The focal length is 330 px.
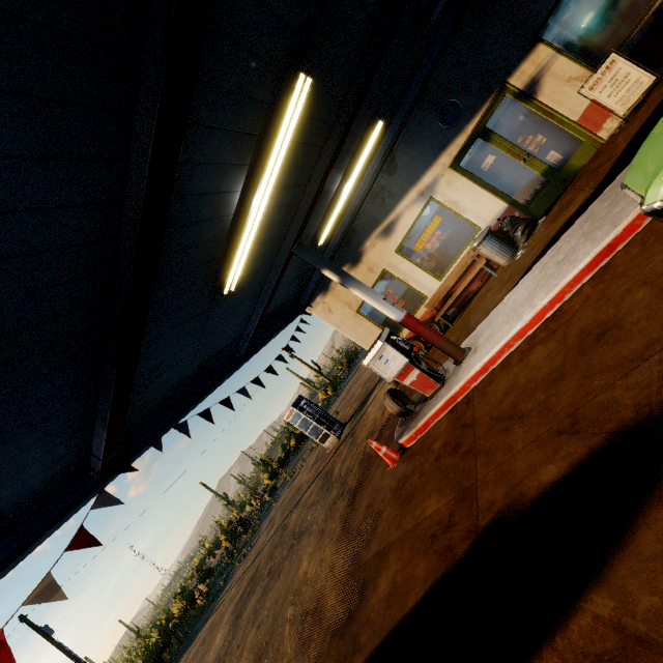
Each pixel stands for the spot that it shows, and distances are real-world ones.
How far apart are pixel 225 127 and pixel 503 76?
725 centimetres

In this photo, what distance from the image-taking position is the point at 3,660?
10.9 ft

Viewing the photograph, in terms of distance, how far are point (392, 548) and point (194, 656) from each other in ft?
48.3

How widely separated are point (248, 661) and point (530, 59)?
14.5 meters

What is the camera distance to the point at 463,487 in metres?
4.16

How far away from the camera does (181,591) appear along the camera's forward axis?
6244 centimetres

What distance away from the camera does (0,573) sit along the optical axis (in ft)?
12.4

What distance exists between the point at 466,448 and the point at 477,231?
20.1 feet

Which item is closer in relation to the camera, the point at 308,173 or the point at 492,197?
the point at 308,173

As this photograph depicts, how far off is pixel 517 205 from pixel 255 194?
7003mm

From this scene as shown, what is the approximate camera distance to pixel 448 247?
9102mm

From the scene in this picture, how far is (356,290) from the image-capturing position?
21.1 feet

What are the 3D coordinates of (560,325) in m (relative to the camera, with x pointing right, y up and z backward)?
(3.05, 0.08, -4.40)

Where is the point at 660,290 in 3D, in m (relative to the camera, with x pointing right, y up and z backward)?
(3.14, 0.39, -3.16)

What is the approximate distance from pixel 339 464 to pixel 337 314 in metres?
5.34

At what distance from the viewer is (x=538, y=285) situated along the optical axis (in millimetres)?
5234

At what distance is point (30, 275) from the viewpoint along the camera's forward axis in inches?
92.0

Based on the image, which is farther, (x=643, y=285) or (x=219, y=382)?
(x=219, y=382)

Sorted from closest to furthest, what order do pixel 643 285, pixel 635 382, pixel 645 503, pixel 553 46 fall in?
1. pixel 645 503
2. pixel 635 382
3. pixel 643 285
4. pixel 553 46

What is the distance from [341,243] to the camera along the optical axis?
9.98m

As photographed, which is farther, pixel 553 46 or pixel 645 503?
pixel 553 46

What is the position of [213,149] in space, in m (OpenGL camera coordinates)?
(-1.14, 1.76, -3.21)

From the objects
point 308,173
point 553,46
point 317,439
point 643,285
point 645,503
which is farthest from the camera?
point 317,439
